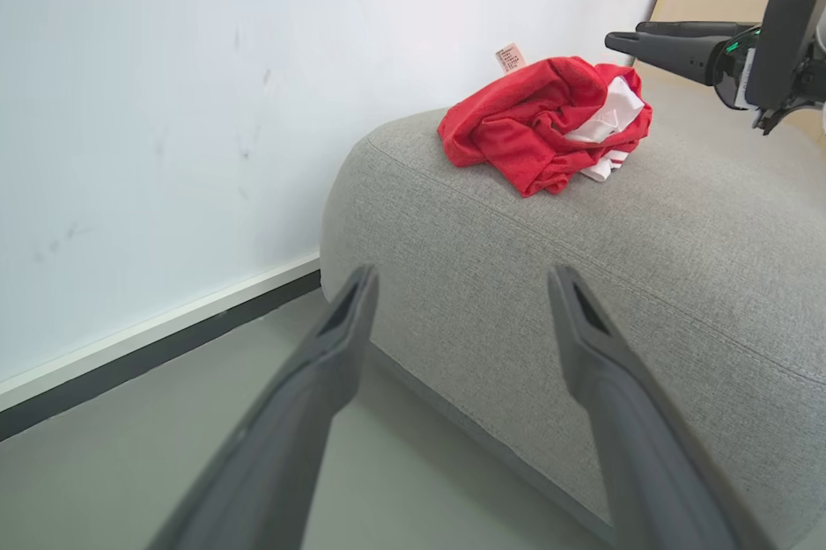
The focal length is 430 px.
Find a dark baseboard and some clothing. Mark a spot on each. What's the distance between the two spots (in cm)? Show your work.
Dark baseboard: at (18, 420), depth ≈ 41.1 cm
Clothing: at (507, 128), depth ≈ 37.9 cm
Offset in the image plane ≈ 57.4 cm
Depth offset = 41.1 − 37.9 = 3.2 cm
Total distance = √(offset in the image plane² + depth offset²) = √(57.4² + 3.2²) = 57.5 cm
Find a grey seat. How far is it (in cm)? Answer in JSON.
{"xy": [703, 239], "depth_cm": 36.8}
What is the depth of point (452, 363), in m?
0.432
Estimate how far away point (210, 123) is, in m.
0.446
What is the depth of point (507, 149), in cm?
38.4
